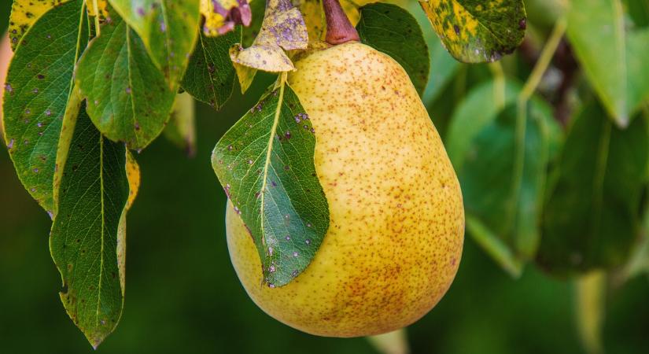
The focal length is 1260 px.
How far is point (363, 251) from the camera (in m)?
0.38
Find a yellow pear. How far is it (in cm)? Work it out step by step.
Pixel: (365, 202)
Edge pixels: (355, 334), (377, 51)
Span in the image = √((377 - 355)² + (334 - 51)²) = 284 px
Physical span ≈ 8.8 cm
Depth = focal length × physical span / span in the image = 1260 × 8.8 / 284 = 39.0 cm
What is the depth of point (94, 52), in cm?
35.5
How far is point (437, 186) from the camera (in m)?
0.40
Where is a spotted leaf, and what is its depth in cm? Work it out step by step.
Pixel: (92, 226)
Edge pixels: (82, 110), (94, 346)
Span in the image = √((94 - 82)² + (346 - 110)²) = 236 px
Physical span ≈ 7.3 cm
Depth = focal length × physical span / span in the image = 1260 × 7.3 / 236 = 39.0 cm
